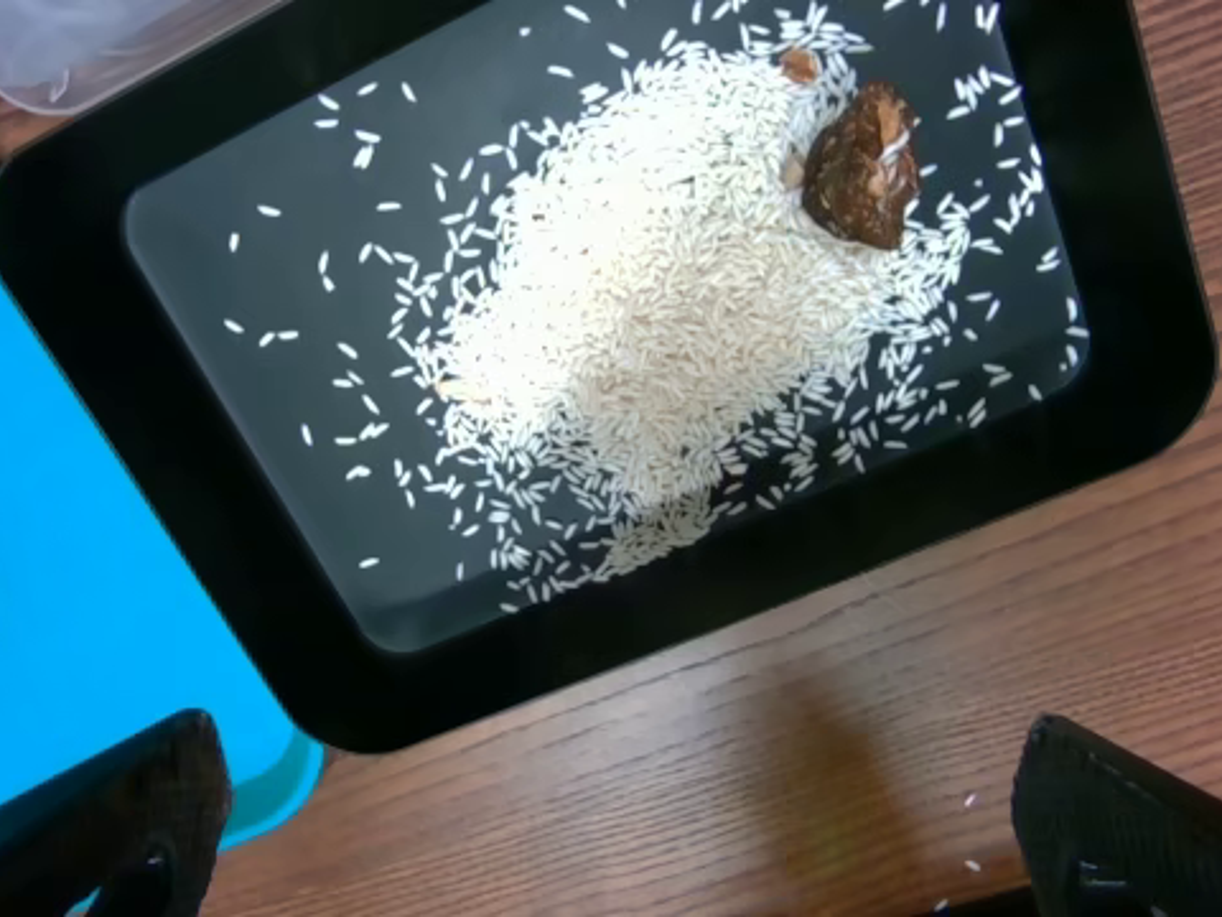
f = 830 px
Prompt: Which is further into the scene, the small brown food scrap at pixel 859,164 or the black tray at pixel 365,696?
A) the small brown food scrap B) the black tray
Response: B

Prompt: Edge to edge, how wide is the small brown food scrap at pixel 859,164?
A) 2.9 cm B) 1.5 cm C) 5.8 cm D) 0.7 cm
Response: A

